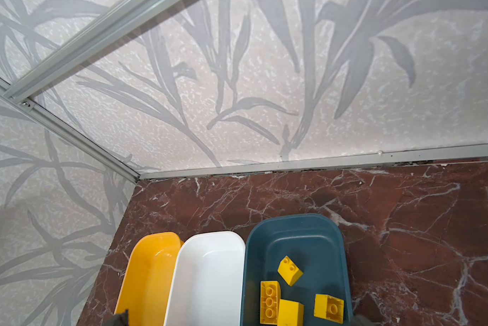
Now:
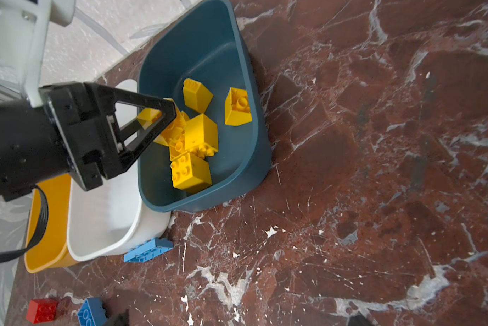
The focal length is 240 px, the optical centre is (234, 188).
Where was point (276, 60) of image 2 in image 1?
[365, 276]
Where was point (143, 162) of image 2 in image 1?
out of view
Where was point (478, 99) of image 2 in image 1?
out of view
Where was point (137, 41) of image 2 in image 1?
[232, 163]
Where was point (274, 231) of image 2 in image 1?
out of view
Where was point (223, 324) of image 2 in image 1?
out of view
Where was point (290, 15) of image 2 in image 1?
[383, 242]
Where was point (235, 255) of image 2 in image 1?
out of view
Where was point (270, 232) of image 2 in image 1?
out of view
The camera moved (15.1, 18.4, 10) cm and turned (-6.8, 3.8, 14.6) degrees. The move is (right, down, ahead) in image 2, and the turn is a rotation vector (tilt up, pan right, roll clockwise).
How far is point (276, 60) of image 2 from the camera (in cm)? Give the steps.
Same point in image 1: (365, 276)
Lens distortion: small, but non-square pixels can throw off triangulation
Depth ~ 30.5 cm
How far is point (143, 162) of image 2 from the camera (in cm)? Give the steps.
Same point in image 1: out of view, so can't triangulate
Depth ~ 29.8 cm
